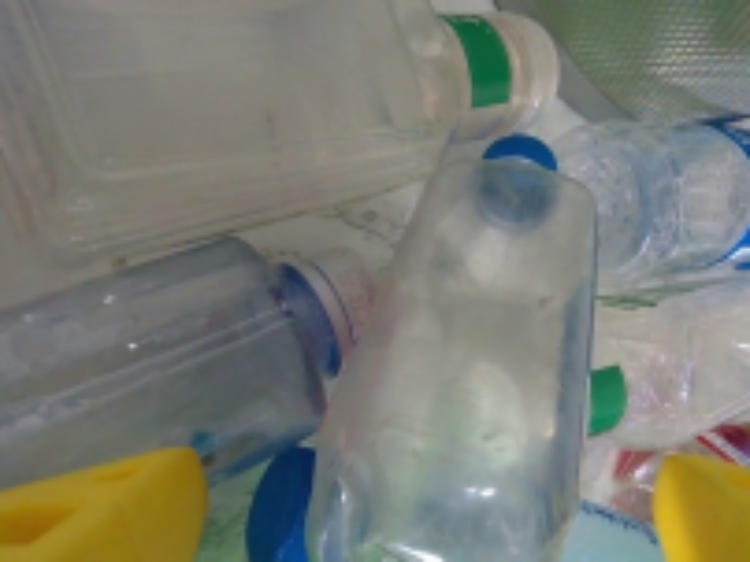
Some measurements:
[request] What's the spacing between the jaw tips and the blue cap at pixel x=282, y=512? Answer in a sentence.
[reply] The gap between the jaw tips and the blue cap at pixel x=282, y=512 is about 5.4 cm.
